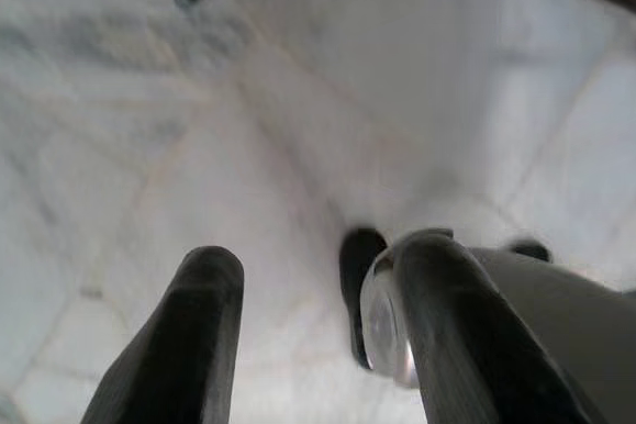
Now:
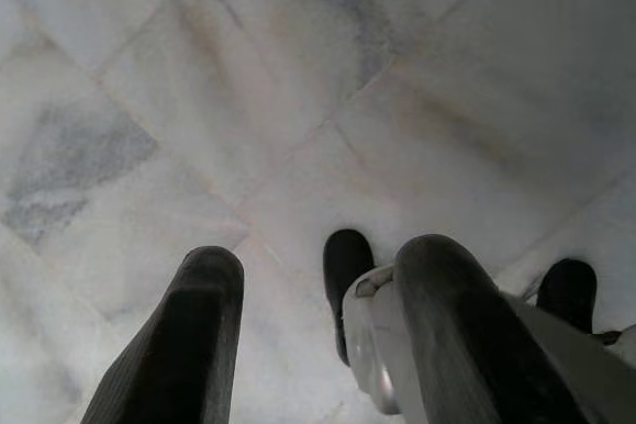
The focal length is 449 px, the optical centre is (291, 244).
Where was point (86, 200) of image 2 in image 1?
hidden
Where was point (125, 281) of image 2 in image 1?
[277, 342]
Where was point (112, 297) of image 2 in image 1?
[264, 359]
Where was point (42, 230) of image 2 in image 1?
hidden
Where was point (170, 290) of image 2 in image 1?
on the gripper
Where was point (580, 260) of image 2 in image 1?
out of view
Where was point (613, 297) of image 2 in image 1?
out of view
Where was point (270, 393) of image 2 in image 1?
out of view
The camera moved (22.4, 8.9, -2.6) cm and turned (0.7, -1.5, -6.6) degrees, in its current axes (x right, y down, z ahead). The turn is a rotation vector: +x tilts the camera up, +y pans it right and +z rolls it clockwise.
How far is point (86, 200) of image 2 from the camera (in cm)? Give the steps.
Same point in image 1: hidden, so can't triangulate
Depth ~ 65.1 cm
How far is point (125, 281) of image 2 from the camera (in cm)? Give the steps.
Same point in image 1: (277, 342)
Lens distortion: small
Without the rotation = (277, 342) rotated by (-0.7, 1.5, 6.6) degrees = (277, 346)
Parallax in x = 277 - 125 = 152 px
Pixels from centre = 277 - 291 = -14 px
Depth = (focal length * move right - pixels from centre * move ahead) / parallax = (449 * 22.4 - (-14) * (-2.6)) / 152 = (10057.6 - 36.4) / 152 = 10021.2 / 152 = 65.9 cm
